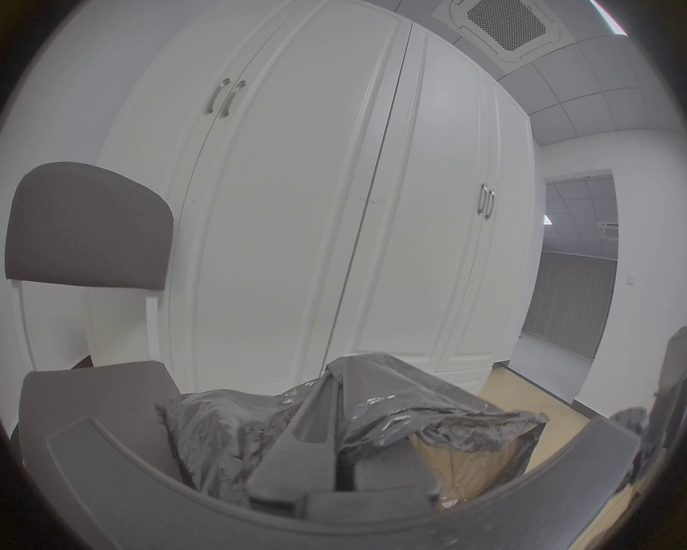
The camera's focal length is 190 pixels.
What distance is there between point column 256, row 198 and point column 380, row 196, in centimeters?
27.5 cm.

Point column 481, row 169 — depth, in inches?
18.5 in.

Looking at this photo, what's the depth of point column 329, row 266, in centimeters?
40.8 cm.

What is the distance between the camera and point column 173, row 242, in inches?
12.3 in.

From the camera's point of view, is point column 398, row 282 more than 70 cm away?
No.

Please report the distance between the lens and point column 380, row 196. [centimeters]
40.8 cm.

